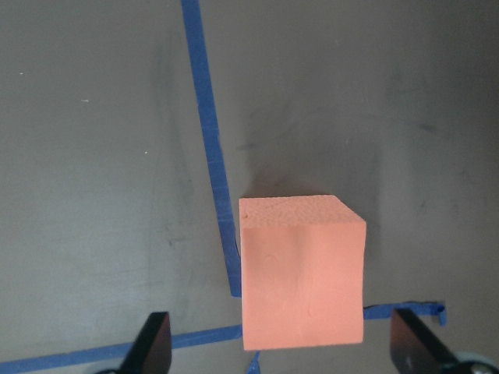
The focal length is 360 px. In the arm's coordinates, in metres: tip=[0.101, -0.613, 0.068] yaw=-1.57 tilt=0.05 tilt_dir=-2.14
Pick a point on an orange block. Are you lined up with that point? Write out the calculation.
Orange block: pixel (302, 272)
Where the gripper would land: (274, 304)
Offset right in the picture: about 0.014 m
Offset up in the picture: about 0.016 m
Picture right, in the arm's axes = (cos(yaw), sin(yaw)) = (cos(-1.57), sin(-1.57)) = (0.001, -1.000)
Picture up, in the arm's axes = (-sin(yaw), cos(yaw)) = (1.000, 0.001)
Move = offset right * picture right + offset up * picture up = 0.014 * (0.001, -1.000) + 0.016 * (1.000, 0.001) = (0.016, -0.014) m
Goal = tip + move = (0.101, -0.613) + (0.016, -0.014) = (0.117, -0.627) m
Length of the move = sqrt(0.016^2 + (-0.014)^2) = 0.021 m
Lined up (within 0.02 m)? 0.021 >= 0.02, so no
